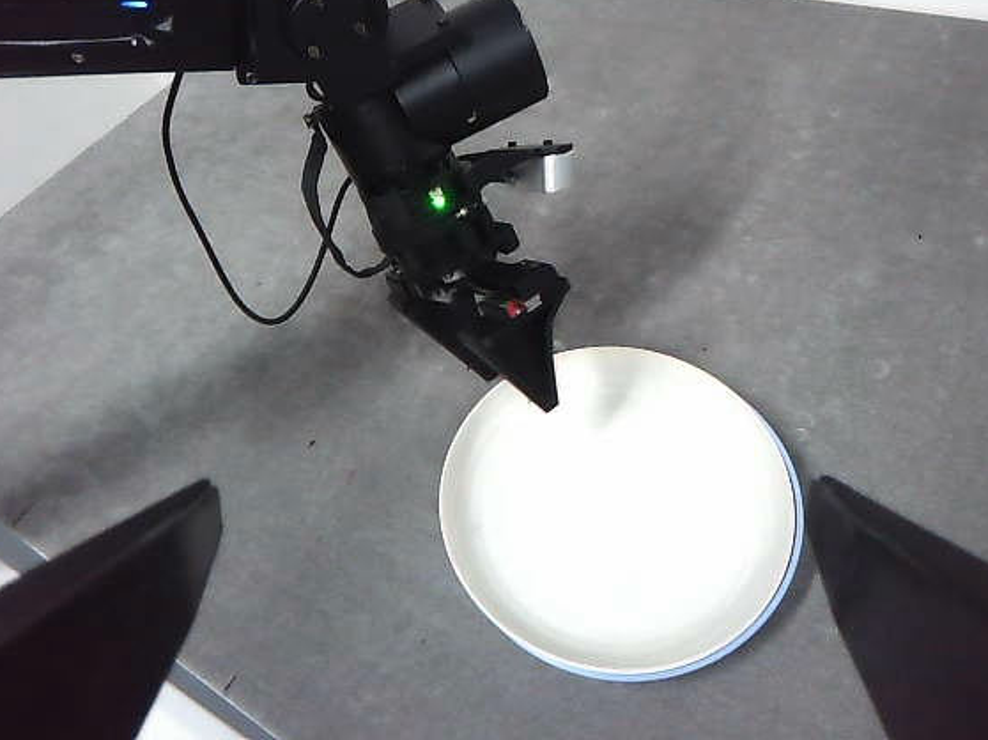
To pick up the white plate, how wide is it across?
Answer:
It's about 8.5 in across.
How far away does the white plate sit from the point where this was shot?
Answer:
About 19.0 in from the camera.
